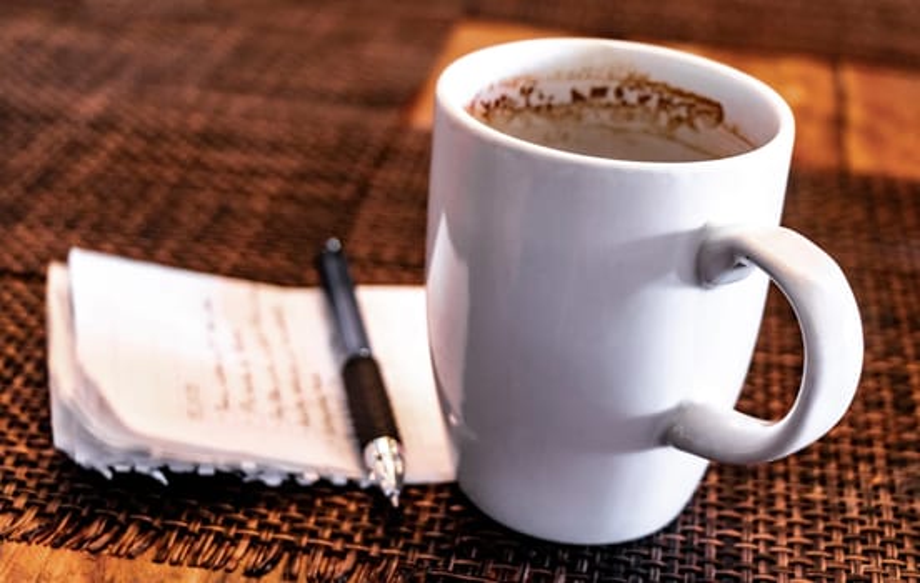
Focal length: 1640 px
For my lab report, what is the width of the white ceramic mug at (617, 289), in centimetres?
Maybe 9.5 centimetres.
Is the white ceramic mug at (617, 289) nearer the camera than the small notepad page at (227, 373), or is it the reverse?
the white ceramic mug
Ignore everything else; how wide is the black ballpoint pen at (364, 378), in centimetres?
My estimate is 0.9 centimetres.
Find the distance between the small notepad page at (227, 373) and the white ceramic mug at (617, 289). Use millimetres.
129 millimetres or so.
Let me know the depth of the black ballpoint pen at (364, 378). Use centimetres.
The camera is 44.3 centimetres from the black ballpoint pen at (364, 378).
